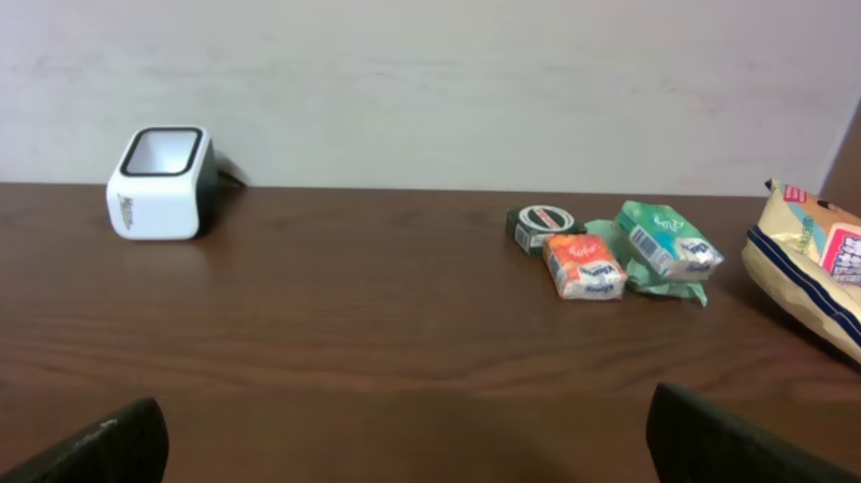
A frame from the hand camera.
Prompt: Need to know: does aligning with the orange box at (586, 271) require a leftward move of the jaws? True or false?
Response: false

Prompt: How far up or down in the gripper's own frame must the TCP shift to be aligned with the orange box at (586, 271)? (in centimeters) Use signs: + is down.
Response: 10.7

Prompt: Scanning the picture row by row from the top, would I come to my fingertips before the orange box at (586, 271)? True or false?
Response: false

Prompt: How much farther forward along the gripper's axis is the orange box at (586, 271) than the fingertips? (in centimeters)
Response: 29.9

